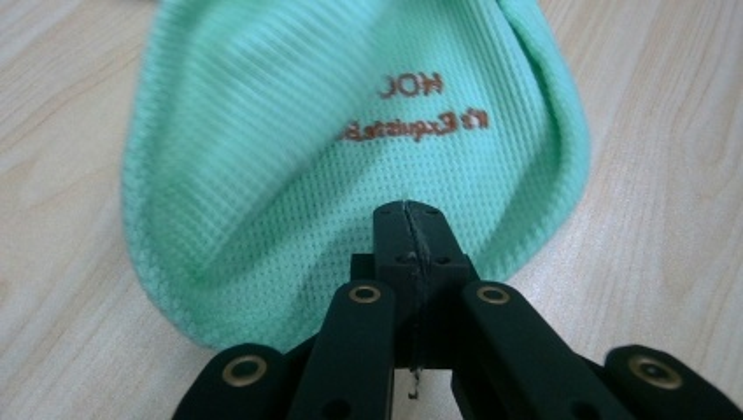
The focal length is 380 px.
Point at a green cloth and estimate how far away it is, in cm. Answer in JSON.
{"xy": [326, 109], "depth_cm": 10.2}
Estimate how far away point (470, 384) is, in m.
0.069
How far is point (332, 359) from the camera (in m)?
0.055
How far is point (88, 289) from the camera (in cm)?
10.5
